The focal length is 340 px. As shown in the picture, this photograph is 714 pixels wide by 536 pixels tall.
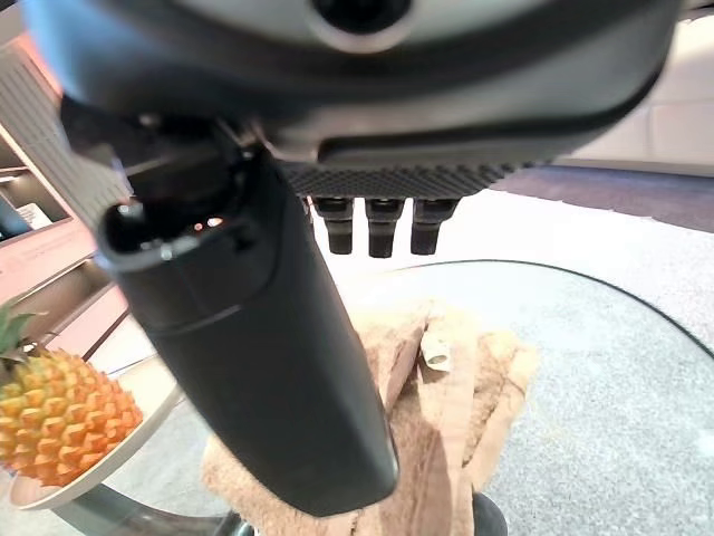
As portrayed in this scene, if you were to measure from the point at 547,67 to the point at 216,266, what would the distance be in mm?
61

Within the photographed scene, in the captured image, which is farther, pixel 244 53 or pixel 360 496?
pixel 360 496

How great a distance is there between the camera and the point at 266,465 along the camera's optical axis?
8.5 centimetres

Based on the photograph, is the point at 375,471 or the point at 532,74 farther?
the point at 375,471

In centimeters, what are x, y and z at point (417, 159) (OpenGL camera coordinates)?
(1.1, 2.1, -6.0)

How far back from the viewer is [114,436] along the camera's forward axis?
0.302m

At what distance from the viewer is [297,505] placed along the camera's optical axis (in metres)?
0.100

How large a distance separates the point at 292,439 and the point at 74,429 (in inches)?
11.74

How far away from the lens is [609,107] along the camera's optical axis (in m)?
0.052

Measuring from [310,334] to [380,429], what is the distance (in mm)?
45

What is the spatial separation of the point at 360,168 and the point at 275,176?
0.054ft

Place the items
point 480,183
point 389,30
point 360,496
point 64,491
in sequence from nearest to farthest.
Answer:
point 389,30
point 480,183
point 360,496
point 64,491

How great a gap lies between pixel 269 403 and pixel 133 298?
0.118ft

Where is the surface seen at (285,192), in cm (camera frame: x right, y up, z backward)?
(-1.4, 1.7, -6.7)

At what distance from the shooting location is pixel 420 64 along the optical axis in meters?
0.047

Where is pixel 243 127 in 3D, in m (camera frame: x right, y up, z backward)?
(-0.018, 0.025, -0.055)

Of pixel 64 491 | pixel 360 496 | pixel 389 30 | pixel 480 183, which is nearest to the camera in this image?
pixel 389 30

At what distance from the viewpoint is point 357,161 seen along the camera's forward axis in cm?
6.2

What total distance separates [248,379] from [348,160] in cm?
4.9

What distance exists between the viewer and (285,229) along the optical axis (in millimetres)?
67

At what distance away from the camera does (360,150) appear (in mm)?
59

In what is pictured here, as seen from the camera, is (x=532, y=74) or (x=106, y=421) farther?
(x=106, y=421)

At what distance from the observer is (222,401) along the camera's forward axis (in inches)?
2.84
